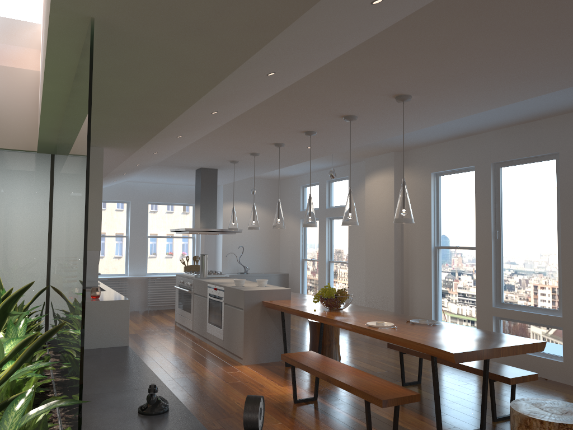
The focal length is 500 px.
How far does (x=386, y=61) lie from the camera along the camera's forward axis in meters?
3.14

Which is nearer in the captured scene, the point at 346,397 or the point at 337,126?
the point at 346,397

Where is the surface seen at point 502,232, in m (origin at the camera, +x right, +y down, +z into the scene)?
(2.50, 0.20, 5.74)

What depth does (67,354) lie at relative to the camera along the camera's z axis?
247 centimetres

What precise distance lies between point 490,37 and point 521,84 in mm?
974

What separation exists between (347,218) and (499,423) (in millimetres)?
2012

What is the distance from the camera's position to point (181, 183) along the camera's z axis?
987 cm

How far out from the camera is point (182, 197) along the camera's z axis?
10269mm

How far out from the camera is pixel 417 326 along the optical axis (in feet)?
13.4

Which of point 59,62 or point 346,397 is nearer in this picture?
point 59,62

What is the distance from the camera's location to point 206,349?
6372 mm

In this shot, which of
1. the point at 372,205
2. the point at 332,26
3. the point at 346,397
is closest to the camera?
the point at 332,26

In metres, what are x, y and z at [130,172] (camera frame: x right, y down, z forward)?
(-2.38, -0.65, 7.59)

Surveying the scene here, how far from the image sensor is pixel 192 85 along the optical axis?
2832mm

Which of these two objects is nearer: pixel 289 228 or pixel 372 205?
pixel 372 205

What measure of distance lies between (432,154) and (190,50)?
5.01 m

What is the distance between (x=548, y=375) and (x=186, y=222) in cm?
732

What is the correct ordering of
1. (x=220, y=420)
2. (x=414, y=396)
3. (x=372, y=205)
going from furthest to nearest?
(x=372, y=205), (x=220, y=420), (x=414, y=396)

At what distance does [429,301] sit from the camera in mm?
6645

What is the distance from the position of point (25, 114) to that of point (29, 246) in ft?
4.35

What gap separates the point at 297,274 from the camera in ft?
32.5

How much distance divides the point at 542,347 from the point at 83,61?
3.37m

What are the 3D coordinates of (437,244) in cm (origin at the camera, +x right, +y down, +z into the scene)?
(203, 40, 668)
